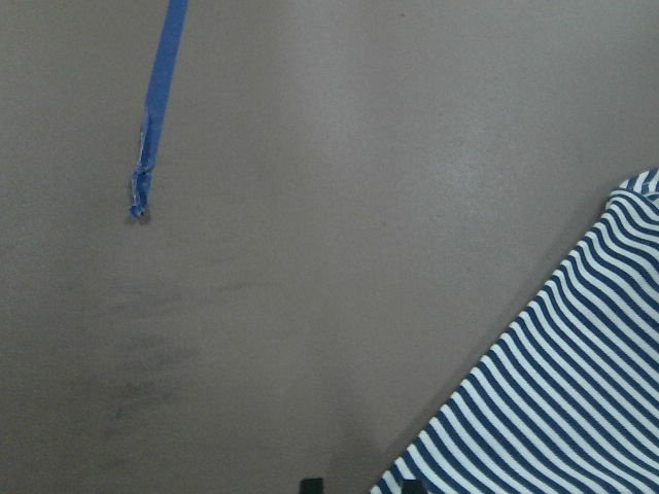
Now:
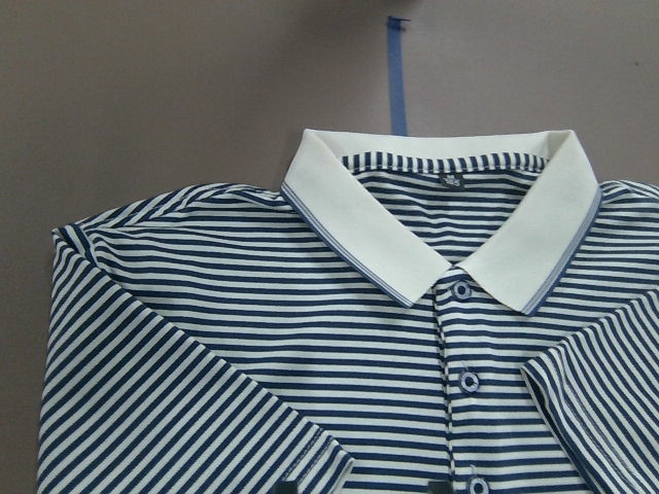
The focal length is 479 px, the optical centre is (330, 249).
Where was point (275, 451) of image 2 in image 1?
out of view
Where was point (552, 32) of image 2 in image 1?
out of view
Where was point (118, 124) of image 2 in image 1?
[599, 84]
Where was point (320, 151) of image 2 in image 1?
out of view
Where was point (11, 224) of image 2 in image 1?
[536, 184]
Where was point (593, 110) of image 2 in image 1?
out of view
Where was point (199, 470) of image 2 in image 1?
out of view
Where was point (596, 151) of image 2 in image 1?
out of view
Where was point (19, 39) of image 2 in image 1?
out of view
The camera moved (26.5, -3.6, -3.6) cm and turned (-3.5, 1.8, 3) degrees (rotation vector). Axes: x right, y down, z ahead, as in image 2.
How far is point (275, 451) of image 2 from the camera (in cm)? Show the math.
Same point in image 1: out of view, so can't triangulate
Estimated depth ≈ 23.0 cm
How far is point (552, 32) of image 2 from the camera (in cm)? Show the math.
Same point in image 1: out of view, so can't triangulate
Estimated depth ≈ 37.3 cm
